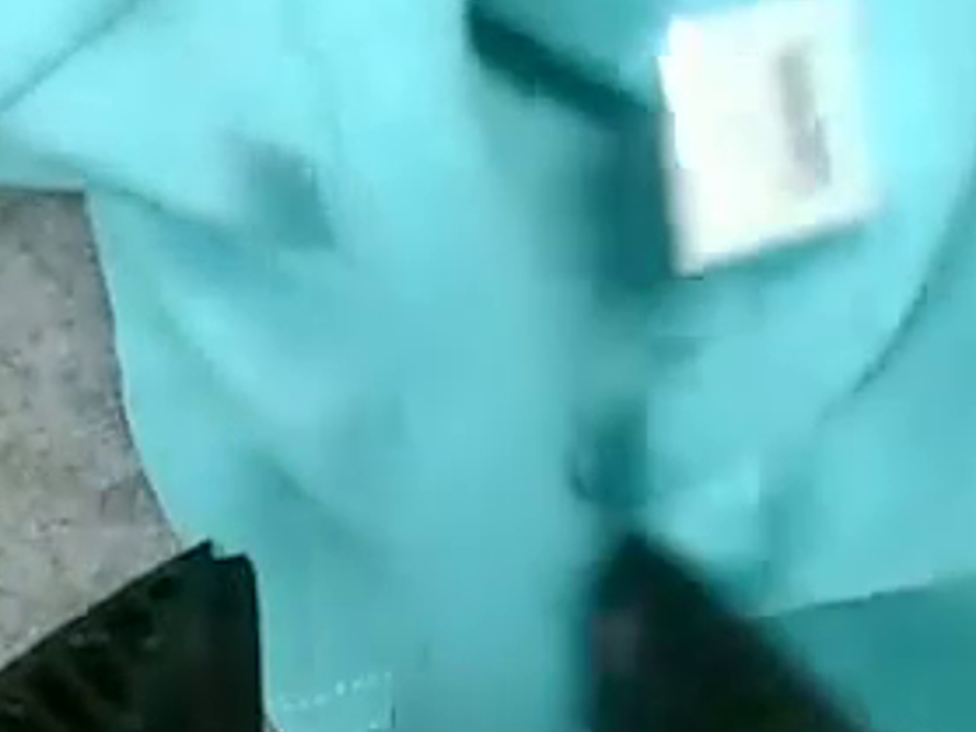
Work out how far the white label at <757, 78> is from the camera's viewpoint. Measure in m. 0.132
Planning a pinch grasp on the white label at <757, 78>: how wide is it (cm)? 1.7
